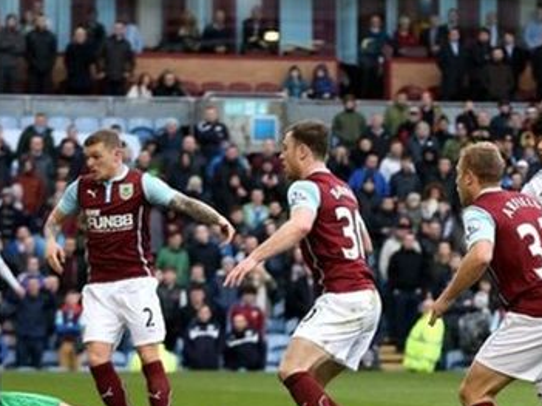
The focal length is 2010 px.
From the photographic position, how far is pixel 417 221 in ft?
102

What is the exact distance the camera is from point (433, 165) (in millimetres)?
32428

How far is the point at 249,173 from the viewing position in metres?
31.8

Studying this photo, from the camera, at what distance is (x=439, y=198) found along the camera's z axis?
31.4m

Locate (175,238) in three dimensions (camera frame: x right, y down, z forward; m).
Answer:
(-1.43, 0.53, 30.01)

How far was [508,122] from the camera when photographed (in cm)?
3416

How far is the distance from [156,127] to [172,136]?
2328 millimetres

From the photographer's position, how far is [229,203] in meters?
31.0

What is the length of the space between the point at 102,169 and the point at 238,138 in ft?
68.8

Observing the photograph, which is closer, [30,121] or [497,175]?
[497,175]

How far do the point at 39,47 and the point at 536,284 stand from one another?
2493 centimetres

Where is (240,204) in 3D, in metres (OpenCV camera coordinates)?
(-0.48, 0.02, 31.07)

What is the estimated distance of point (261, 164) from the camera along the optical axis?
32.1 m

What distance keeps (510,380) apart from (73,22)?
27.7 meters

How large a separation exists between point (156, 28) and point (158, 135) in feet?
21.1

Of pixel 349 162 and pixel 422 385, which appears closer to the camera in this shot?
pixel 422 385

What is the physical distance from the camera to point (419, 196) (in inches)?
1239

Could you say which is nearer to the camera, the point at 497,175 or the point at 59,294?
the point at 497,175

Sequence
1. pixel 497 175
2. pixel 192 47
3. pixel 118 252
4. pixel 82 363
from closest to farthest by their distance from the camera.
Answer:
pixel 497 175
pixel 118 252
pixel 82 363
pixel 192 47

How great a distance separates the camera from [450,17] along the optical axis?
39303 mm

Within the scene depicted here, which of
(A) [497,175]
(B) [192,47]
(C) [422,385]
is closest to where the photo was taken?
(A) [497,175]

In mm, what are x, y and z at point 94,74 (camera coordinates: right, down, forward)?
(-3097, -2255, 35392)

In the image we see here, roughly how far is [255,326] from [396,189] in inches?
160
